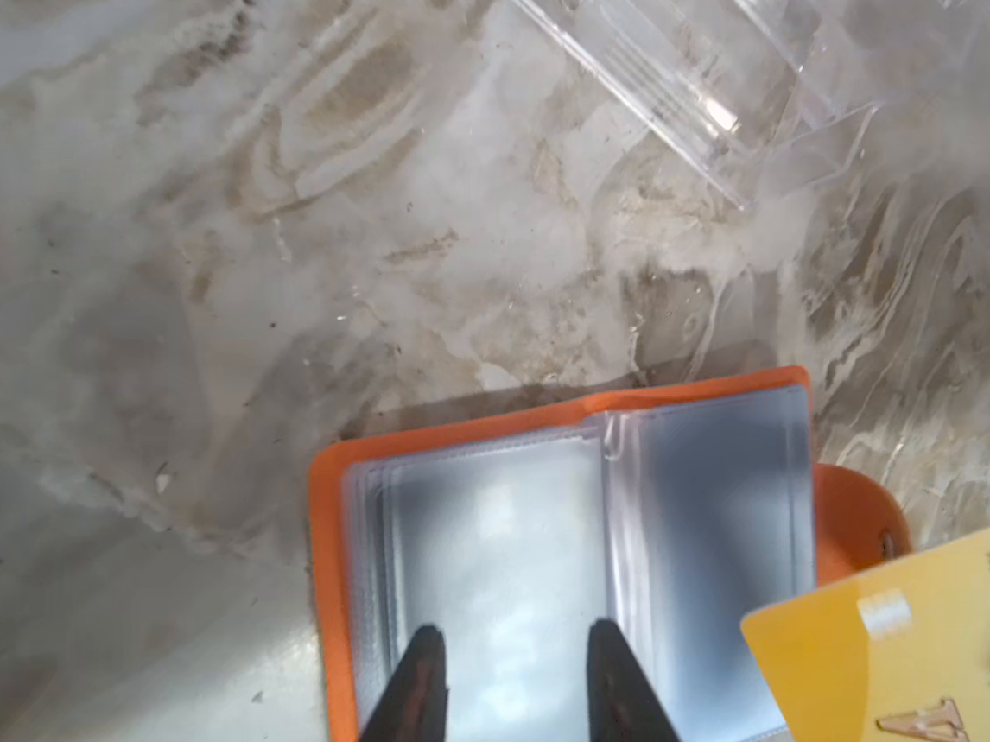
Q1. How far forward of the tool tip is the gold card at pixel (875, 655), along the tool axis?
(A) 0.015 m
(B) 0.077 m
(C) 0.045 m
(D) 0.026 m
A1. A

